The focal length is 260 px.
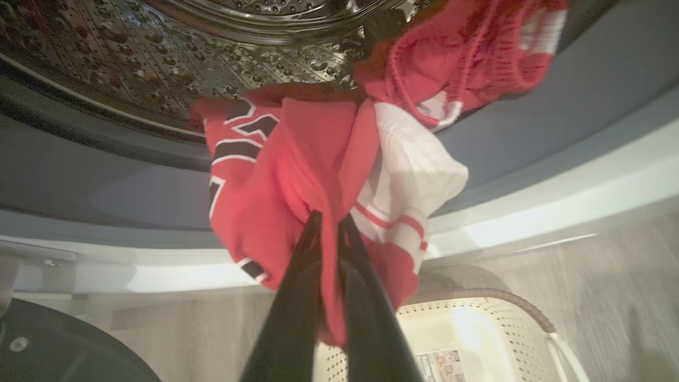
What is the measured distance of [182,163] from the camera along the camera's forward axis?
0.219 m

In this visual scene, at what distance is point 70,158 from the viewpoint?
177 millimetres

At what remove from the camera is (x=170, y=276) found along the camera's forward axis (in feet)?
0.828

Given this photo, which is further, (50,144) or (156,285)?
(156,285)

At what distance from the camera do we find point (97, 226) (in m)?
0.170

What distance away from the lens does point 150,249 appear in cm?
20.5

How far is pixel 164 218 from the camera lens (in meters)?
0.193

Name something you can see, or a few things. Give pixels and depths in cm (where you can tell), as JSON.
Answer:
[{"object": "grey gasket", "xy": [80, 181], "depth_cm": 17.5}, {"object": "red clothes", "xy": [276, 175]}]

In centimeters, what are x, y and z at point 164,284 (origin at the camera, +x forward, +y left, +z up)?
(24.9, 17.2, -8.1)

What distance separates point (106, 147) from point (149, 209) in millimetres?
62

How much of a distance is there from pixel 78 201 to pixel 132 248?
1.92 inches

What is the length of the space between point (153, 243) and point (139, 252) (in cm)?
3.0

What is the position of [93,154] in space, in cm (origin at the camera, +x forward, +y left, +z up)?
(18.8, 18.6, 3.5)

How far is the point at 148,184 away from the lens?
199mm

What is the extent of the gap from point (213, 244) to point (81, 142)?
4.85 inches

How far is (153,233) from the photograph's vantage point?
0.189 m
